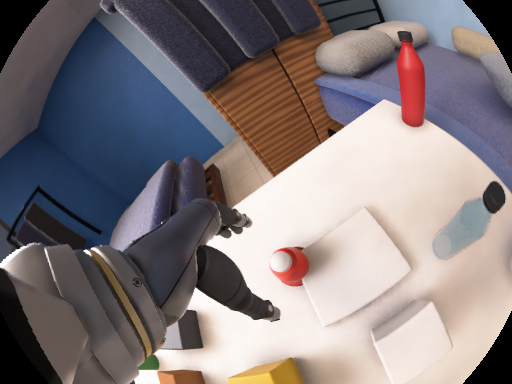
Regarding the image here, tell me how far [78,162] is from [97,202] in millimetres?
716

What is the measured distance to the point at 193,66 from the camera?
1.769 feet

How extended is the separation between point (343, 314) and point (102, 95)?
100.66 inches

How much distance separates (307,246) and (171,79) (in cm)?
205.4

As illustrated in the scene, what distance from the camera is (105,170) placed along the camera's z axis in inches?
69.83

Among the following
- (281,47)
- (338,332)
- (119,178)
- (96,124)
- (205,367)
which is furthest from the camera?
(119,178)

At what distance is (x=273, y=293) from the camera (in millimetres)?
268

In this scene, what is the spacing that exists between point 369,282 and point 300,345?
0.486 ft

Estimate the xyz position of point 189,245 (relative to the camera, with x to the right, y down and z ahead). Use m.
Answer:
(-0.036, 0.029, 0.084)

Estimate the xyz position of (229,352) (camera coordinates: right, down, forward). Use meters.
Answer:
(-0.053, 0.320, 0.229)

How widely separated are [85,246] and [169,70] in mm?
2242

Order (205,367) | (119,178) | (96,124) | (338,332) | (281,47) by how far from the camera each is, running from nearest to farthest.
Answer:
(338,332) < (205,367) < (281,47) < (96,124) < (119,178)

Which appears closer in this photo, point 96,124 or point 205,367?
point 205,367

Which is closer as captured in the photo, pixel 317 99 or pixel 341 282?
pixel 341 282

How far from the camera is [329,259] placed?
23.7cm

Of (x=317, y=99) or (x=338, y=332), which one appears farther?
(x=317, y=99)

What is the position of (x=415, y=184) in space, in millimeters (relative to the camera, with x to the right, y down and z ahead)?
(292, -14, 214)

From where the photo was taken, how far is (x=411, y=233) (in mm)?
185

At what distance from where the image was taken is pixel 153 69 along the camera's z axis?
128.1 cm

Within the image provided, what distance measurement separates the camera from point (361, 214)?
0.24m

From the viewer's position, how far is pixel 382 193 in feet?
0.82

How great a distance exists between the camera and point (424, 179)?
204 millimetres

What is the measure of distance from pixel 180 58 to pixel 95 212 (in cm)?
229.9
